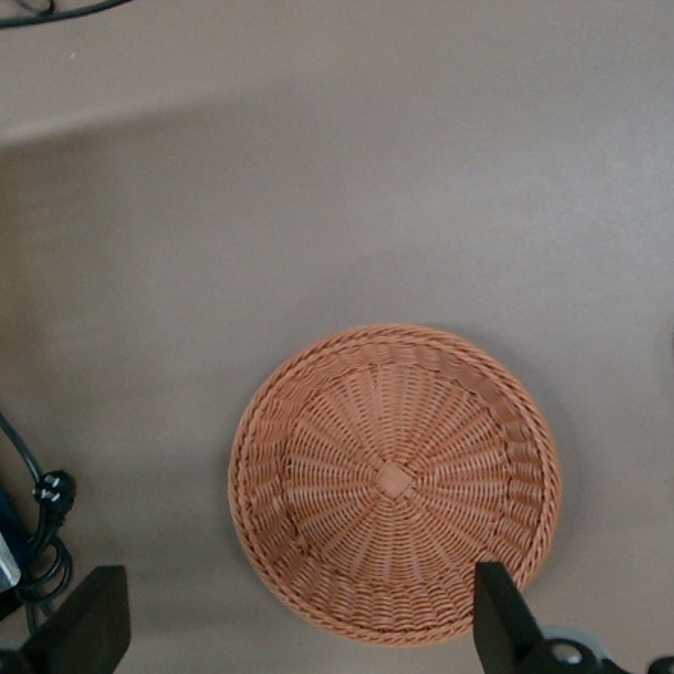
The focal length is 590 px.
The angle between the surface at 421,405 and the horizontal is 3°.
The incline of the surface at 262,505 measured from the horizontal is 58°.
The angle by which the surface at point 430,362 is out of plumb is 37°.
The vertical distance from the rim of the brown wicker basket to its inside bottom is 5 centimetres.
